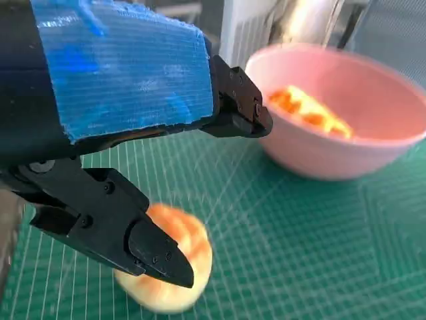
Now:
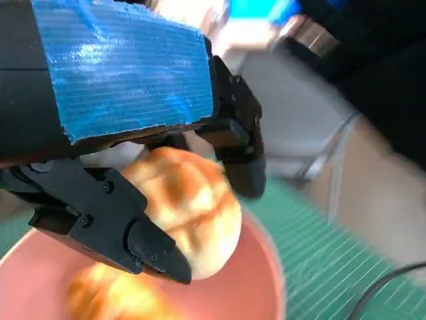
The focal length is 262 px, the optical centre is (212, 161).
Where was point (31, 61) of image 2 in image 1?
on the gripper
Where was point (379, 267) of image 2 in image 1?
out of view
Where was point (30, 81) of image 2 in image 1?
on the gripper
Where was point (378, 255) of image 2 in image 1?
out of view
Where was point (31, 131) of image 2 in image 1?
on the gripper
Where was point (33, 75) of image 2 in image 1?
on the gripper
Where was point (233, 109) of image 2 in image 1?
on the gripper
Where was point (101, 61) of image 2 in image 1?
moved
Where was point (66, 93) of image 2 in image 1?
on the gripper
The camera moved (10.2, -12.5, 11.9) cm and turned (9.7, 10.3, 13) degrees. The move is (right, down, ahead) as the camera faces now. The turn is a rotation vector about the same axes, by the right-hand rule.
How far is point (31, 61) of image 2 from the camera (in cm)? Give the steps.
In image 1: it moves with the camera, so can't triangulate
Estimated depth ≈ 4.9 cm
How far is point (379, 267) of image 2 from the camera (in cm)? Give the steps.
In image 1: out of view, so can't triangulate
Estimated depth ≈ 29.5 cm
